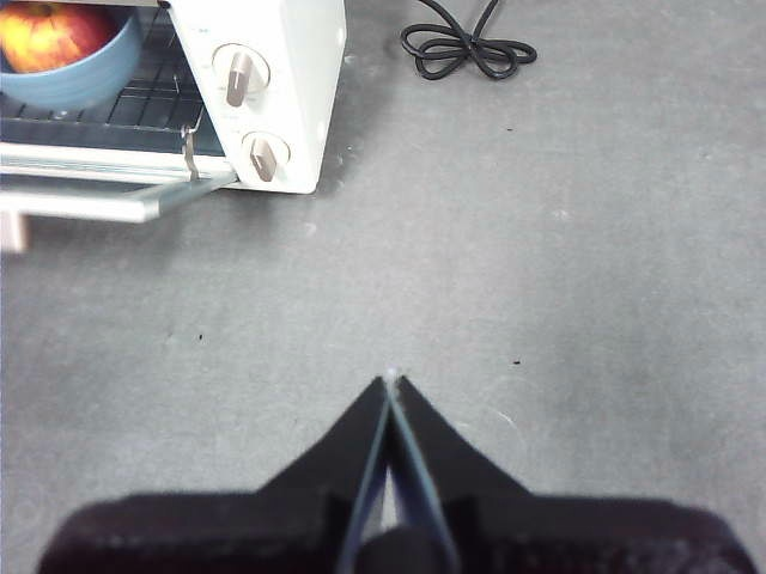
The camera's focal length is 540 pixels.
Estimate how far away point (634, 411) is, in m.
0.396
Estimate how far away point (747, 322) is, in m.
0.429
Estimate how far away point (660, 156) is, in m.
0.513
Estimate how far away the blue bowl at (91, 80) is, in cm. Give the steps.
Physical size ≈ 9.2 cm
Edge pixels: (15, 97), (142, 38)
Size in pixels = √((142 − 15)² + (97 − 38)²) = 140 px
Distance from the camera = focal length × physical size / size in pixels = 540 × 9.2 / 140 = 35.5 cm
